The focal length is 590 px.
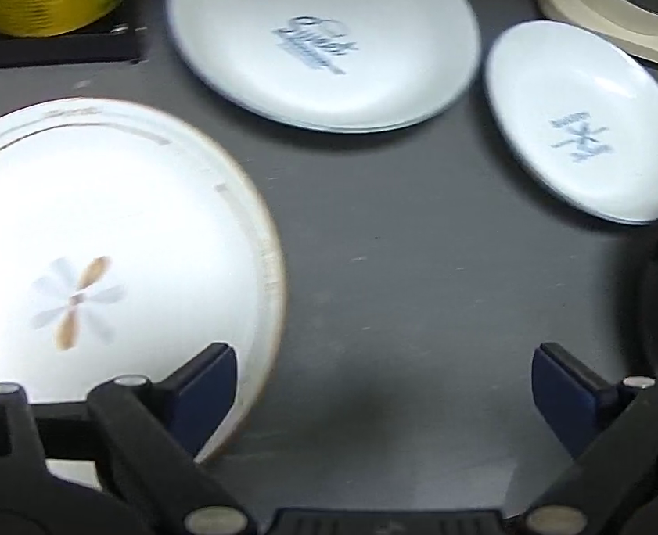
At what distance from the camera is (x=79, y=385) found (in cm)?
25.4

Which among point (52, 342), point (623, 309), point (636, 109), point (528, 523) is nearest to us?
point (528, 523)

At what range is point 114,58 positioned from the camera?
0.328 metres

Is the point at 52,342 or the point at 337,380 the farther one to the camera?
the point at 337,380

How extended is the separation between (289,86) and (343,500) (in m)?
0.238

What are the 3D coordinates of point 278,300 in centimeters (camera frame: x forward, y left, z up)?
(26.0, 2.2, -1.5)

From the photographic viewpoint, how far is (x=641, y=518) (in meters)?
0.057

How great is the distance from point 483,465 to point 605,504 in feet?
0.789

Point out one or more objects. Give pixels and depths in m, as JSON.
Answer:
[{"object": "dark grey counter", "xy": [394, 256], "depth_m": 0.322}, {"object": "gold-rimmed plate", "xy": [81, 256], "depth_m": 0.276}]

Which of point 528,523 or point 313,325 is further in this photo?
point 313,325

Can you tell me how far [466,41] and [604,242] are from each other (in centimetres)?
16.2

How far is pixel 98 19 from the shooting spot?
1.009ft

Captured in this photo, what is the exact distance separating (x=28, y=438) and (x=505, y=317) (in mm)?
284

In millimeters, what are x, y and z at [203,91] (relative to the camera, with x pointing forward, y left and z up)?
(337, 78, 105)

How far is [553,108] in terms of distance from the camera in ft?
1.255

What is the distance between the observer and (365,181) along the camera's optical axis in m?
0.336

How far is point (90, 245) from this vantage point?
10.96 inches

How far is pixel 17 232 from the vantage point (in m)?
0.270
